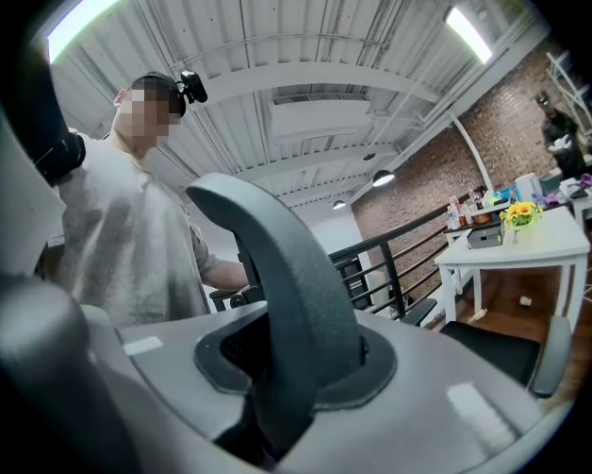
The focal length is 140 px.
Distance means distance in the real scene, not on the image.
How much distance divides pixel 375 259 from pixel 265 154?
6.361 meters

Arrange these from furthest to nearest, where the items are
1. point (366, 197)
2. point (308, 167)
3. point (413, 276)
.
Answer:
point (366, 197) > point (413, 276) > point (308, 167)

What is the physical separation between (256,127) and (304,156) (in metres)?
1.354

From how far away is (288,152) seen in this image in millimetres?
2680

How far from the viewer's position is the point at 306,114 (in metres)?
1.527

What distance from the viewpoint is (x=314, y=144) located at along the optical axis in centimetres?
265.8

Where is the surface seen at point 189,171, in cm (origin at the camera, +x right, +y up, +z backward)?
(-196.8, 119.8, -213.5)

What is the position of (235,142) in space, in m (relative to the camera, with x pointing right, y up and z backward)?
(-1.001, 1.542, -1.960)

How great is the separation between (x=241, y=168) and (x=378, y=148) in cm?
347.7

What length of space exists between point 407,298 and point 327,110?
6.366 m

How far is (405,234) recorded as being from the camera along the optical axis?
405.4 cm

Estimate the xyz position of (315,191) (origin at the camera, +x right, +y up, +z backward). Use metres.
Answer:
(0.689, 1.637, -4.902)

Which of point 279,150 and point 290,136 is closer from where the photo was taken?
point 290,136

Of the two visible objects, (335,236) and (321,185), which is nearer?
(321,185)

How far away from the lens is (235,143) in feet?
6.493

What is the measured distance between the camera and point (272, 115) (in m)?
1.415

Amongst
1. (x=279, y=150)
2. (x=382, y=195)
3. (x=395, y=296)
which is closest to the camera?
(x=395, y=296)

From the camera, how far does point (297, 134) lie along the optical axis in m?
1.862

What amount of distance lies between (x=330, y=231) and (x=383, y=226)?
2184mm

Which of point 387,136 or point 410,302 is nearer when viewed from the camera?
point 387,136

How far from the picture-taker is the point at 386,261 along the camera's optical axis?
43.29 inches

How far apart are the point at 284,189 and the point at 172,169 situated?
3089mm

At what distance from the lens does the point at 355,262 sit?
6981 mm
